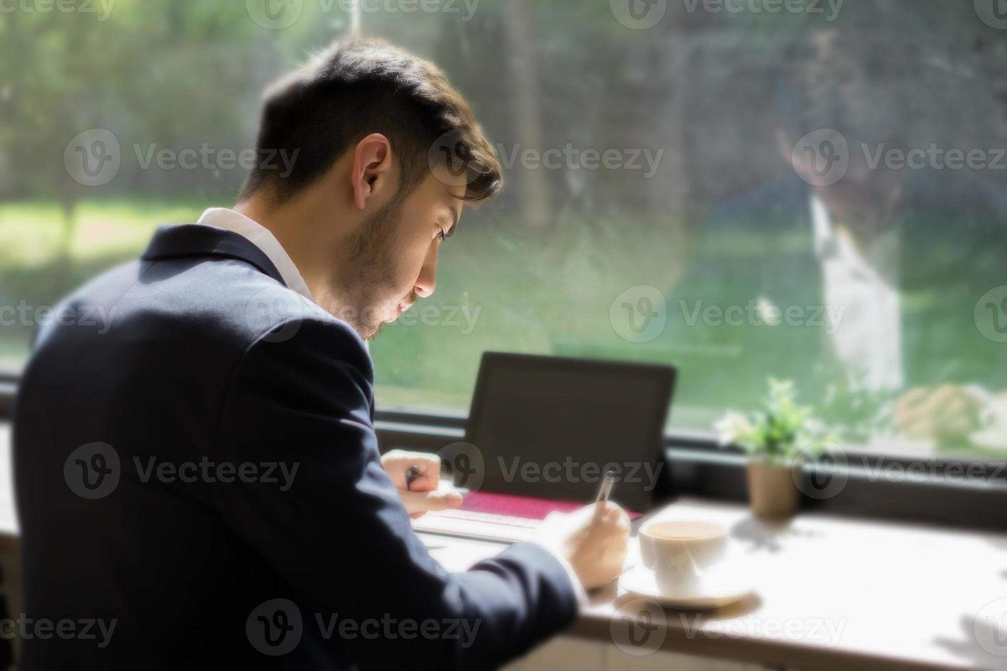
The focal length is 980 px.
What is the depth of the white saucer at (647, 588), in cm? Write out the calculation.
Edges: (618, 585), (754, 592)
Real span ~ 17.2 cm
Span in the image = sqrt((754 - 618)**2 + (592 - 585)**2) = 136 px
Depth = focal length * real span / span in the image = 980 * 17.2 / 136 = 123.9 cm
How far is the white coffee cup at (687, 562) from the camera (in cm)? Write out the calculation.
Edges: (639, 546), (727, 546)
Real span ~ 10.6 cm
Span in the image = 727 - 639 = 88 px
Depth = focal length * real span / span in the image = 980 * 10.6 / 88 = 118.0 cm
